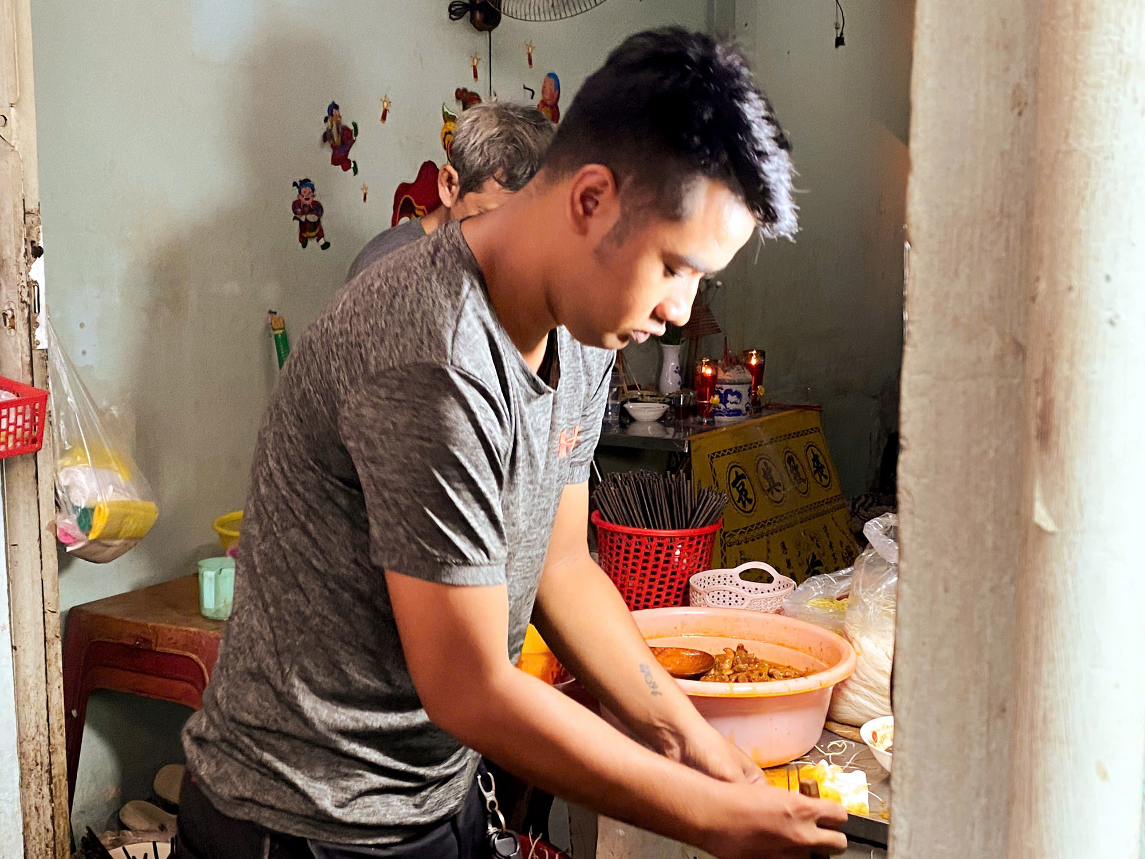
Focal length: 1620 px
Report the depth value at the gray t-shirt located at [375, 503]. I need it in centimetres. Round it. 173
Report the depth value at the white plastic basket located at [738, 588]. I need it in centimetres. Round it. 244
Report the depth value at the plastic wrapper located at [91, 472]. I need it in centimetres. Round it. 282
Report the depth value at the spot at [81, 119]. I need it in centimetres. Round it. 299
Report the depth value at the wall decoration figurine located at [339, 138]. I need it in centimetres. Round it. 357
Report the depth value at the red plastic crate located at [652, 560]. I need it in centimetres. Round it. 269
